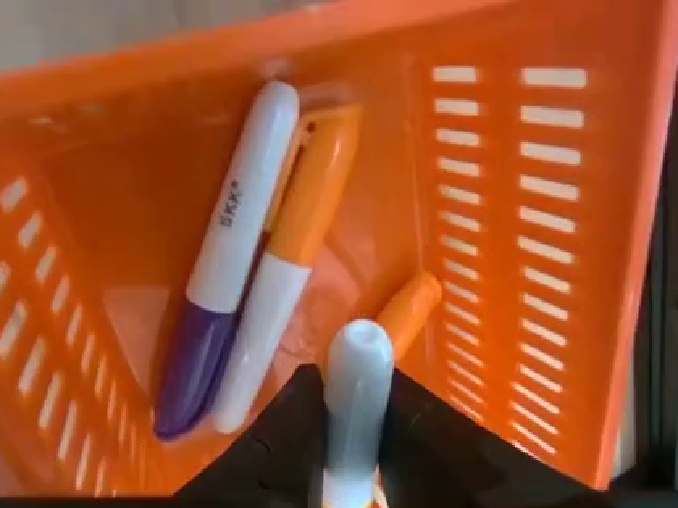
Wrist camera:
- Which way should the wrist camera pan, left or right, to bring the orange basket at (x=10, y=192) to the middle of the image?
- Left
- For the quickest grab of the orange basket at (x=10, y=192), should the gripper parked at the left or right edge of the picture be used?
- Left
